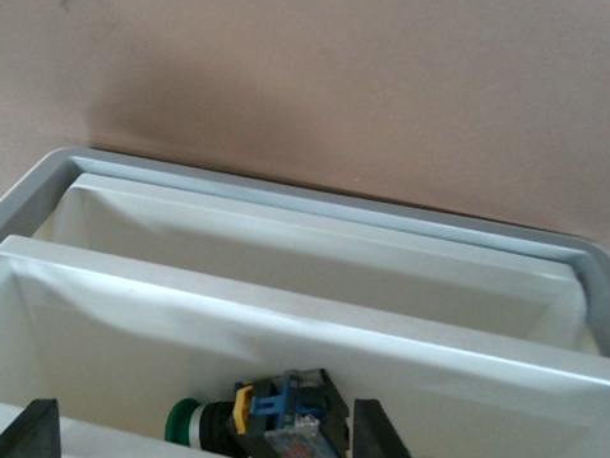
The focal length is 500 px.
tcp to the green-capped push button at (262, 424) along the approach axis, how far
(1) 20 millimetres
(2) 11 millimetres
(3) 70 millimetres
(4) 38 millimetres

4

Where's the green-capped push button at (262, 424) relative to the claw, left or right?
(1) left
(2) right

2

